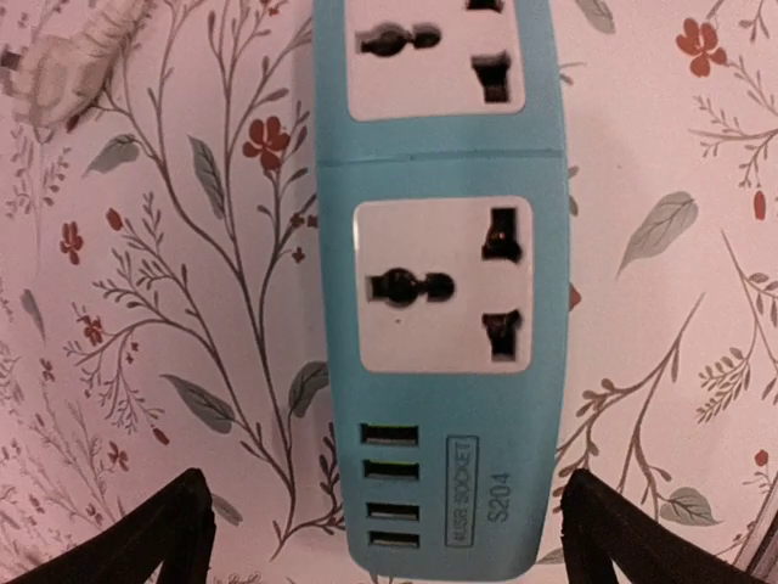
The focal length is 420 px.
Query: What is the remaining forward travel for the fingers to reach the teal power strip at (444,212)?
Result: 0.012 m
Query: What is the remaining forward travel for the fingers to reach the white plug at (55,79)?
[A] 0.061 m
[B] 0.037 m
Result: A
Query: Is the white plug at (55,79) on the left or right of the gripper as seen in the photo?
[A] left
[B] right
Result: A
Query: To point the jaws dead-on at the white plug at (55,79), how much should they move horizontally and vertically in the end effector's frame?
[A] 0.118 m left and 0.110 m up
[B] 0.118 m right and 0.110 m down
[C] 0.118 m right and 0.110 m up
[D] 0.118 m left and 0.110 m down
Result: A
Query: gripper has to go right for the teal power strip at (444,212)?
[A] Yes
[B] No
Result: A
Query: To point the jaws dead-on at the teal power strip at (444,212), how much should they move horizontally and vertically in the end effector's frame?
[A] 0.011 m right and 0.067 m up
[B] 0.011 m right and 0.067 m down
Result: A
